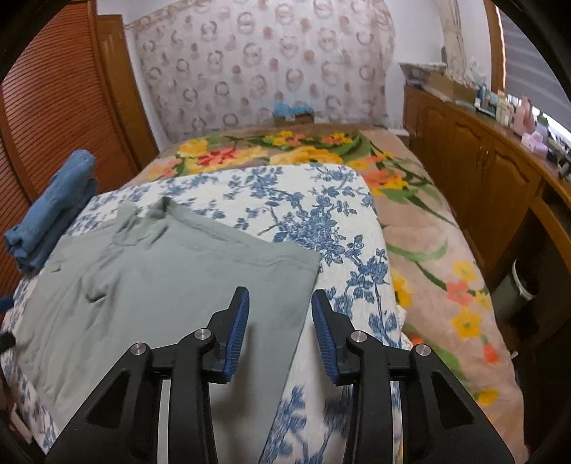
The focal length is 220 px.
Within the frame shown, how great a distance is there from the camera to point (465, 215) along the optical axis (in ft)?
3.042

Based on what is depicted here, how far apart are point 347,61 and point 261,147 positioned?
3.877ft

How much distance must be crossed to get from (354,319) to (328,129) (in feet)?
4.020

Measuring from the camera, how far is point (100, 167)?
0.841 m

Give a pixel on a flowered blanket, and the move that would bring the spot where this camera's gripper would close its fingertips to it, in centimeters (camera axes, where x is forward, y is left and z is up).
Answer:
(428,232), offset (39.6, -42.5, 4.8)

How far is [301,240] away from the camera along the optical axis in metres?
0.215

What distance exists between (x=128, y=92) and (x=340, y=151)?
6.435 ft

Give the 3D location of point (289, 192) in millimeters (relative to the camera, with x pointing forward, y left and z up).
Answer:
(271, -13, 55)

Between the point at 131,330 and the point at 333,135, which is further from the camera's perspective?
the point at 333,135

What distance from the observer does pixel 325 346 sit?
85mm

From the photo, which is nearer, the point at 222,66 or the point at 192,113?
the point at 222,66

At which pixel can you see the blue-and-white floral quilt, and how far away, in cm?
(303, 214), 24.0 cm

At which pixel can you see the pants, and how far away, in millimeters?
[171, 286], 191 millimeters

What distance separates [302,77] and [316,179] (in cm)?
173.1

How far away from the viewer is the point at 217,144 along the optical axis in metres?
1.176

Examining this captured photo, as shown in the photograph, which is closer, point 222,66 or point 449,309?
point 449,309

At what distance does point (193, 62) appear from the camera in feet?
4.507

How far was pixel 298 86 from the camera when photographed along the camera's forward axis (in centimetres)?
153.6

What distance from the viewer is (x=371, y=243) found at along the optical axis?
197 millimetres

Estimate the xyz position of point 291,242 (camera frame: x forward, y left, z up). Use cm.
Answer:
(21.4, -1.1, -0.6)
